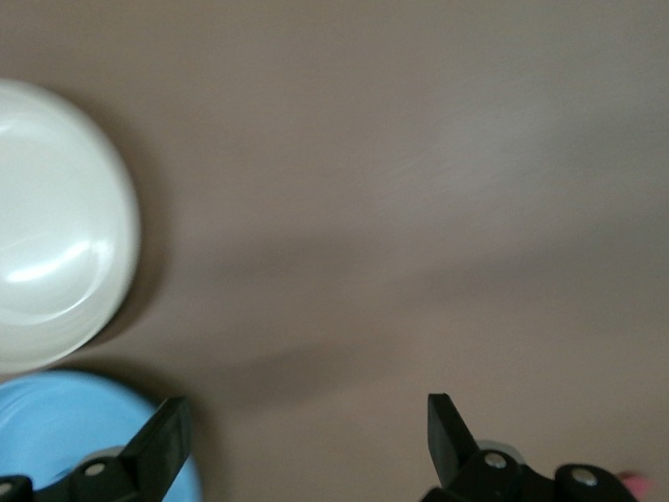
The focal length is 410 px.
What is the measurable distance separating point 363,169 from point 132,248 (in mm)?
174

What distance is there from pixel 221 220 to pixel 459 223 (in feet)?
0.559

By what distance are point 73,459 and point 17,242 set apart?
17.0 cm

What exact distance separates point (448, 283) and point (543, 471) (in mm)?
158

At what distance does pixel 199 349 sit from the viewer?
30.3 centimetres

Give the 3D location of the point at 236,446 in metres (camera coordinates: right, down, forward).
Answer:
(-0.077, 0.148, 0.308)

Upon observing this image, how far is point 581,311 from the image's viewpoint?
0.949 ft

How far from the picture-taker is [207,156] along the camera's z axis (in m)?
0.289

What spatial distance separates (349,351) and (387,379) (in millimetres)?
35

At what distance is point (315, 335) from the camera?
29.8 cm

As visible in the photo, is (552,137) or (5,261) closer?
(552,137)

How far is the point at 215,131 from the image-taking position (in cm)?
28.7

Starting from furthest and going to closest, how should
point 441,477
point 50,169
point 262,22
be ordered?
point 50,169 → point 262,22 → point 441,477

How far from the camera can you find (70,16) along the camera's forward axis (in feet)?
0.921

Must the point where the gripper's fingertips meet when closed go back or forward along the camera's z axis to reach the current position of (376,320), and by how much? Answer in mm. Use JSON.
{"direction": "forward", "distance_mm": 131}

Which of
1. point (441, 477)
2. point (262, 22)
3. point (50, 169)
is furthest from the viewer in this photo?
point (50, 169)

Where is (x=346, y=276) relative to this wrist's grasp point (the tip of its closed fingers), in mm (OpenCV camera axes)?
(18, -42, 129)

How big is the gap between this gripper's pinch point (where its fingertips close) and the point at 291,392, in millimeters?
148

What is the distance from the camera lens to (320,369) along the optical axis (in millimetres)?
300

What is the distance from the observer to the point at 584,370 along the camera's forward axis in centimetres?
29.3

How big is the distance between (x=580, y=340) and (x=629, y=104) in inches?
6.60

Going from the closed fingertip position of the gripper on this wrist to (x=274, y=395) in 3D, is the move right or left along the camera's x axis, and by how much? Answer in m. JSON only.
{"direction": "left", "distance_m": 0.036}

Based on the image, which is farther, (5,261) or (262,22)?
(5,261)

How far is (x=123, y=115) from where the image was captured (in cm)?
28.7

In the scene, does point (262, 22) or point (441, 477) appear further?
point (262, 22)

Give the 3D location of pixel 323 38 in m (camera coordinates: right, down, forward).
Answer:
(-0.009, -0.147, 0.276)

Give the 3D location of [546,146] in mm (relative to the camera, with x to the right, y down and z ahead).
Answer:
(145, -73, 278)
